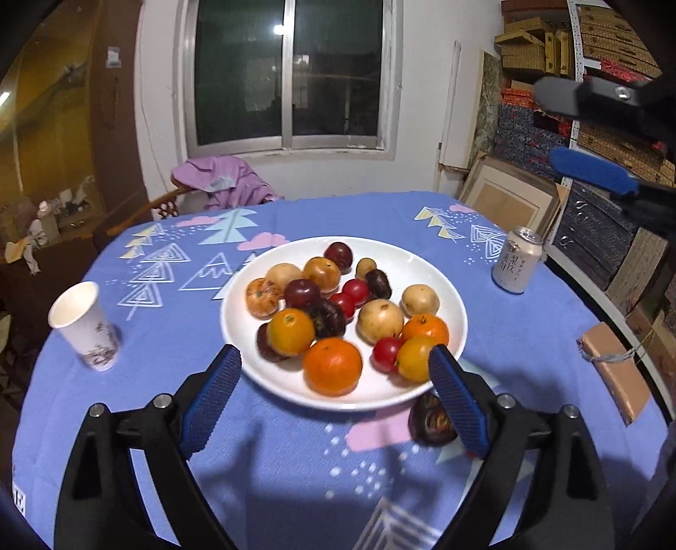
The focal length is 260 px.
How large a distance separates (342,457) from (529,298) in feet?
1.163

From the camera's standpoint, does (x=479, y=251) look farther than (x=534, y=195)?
No

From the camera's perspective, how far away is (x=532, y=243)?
0.935 feet

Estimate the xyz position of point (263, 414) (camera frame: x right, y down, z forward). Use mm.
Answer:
(-60, 115, 193)

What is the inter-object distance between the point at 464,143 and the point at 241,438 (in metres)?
1.687

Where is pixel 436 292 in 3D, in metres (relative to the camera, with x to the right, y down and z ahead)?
(0.124, 0.017, 0.298)

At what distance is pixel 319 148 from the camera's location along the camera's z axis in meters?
1.284

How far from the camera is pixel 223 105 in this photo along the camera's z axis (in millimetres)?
1084

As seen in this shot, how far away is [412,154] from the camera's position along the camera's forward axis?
132.0 centimetres

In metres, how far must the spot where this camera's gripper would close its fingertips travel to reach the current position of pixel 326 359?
0.063

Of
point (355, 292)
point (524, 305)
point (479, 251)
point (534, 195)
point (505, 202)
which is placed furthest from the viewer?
point (505, 202)

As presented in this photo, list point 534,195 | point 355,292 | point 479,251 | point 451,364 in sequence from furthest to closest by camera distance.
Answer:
point 534,195, point 479,251, point 355,292, point 451,364

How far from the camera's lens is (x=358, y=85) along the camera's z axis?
45.25 inches

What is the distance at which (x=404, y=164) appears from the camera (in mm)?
1349

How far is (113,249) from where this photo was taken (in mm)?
394

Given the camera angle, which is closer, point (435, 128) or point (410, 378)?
point (410, 378)

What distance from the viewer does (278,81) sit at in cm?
105.8

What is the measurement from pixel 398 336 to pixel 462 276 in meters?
0.195

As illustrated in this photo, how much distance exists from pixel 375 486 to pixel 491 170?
1545 millimetres

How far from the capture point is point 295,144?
50.22 inches

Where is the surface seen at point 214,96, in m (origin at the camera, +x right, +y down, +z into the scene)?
(-0.643, -0.983, 1.036)

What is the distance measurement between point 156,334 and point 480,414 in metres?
0.317

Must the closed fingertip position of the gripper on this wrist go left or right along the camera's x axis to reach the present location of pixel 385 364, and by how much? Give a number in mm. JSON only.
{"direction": "right", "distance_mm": 44}

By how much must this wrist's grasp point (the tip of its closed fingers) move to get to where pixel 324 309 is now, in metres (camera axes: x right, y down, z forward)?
(-0.008, -0.007, 0.106)

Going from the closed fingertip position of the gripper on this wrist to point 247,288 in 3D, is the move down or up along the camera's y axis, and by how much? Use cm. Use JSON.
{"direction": "up", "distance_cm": 2.4}

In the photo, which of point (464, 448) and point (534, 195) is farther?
point (534, 195)

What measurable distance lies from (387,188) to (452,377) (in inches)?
57.97
